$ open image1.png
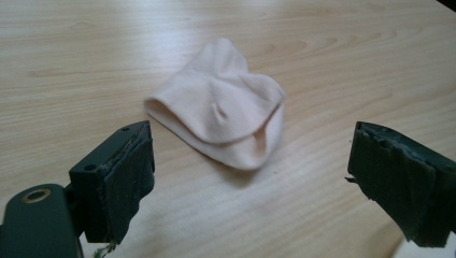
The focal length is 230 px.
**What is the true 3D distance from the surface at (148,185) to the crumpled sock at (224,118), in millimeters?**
Estimated: 70 mm.

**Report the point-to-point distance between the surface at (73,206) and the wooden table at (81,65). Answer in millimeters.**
Straight line: 156 mm.

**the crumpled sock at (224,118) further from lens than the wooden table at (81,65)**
no

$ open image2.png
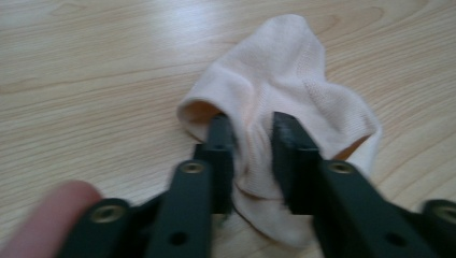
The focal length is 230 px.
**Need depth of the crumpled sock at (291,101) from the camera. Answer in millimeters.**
Maybe 97 mm.

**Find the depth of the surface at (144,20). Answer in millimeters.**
The surface at (144,20) sits about 149 mm away.

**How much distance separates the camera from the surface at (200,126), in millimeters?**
I'd estimate 99 mm.

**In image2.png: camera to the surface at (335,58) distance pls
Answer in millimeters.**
About 147 mm.

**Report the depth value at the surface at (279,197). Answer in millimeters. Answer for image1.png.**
About 147 mm from the camera.

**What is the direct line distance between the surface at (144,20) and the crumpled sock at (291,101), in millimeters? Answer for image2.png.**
About 111 mm, straight-line.

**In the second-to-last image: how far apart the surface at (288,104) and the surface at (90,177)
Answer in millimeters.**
I'd say 166 mm.

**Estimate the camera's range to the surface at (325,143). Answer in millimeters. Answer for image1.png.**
Looks like 180 mm.

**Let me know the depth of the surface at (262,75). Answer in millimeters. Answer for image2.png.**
Estimated at 103 mm.

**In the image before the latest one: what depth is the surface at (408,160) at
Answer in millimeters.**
The depth is 68 mm.

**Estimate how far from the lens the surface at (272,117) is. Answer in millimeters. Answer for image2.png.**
The camera is 91 mm from the surface at (272,117).

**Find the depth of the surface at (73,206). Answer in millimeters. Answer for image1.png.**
61 mm, roughly.

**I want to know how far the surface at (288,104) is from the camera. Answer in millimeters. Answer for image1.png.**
Estimated at 198 mm.

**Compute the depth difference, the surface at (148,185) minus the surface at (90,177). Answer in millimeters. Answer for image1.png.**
It's 29 mm farther away.

